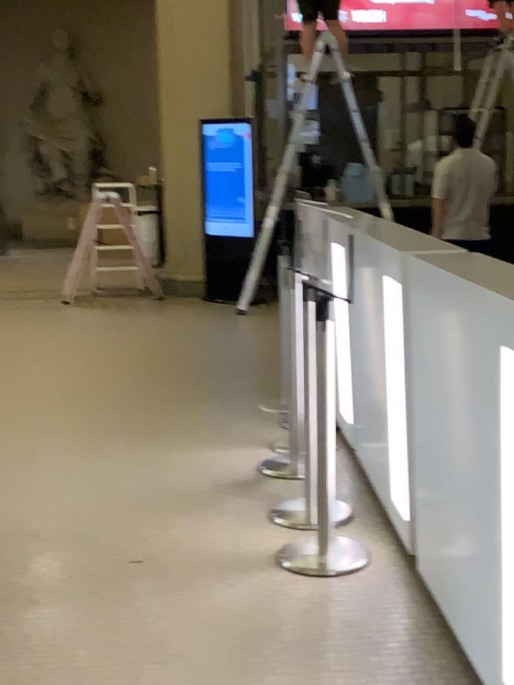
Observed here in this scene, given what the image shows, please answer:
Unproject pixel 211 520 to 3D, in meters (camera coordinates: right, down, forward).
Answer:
(-0.19, 0.72, 4.34)

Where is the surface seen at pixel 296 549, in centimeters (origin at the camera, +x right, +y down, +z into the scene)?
(15, 78, 402)

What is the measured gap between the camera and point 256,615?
11.4 ft

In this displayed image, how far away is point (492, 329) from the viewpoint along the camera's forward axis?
99.3 inches

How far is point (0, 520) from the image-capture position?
4381mm

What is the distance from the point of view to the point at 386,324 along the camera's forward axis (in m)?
3.90

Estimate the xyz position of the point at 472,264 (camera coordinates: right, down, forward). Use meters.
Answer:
(0.59, -0.21, 2.88)

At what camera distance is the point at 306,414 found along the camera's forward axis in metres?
4.27

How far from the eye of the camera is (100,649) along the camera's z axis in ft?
10.7

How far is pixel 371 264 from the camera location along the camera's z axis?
4.05 metres

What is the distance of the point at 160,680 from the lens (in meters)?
3.06

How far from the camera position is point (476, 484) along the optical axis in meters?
2.78
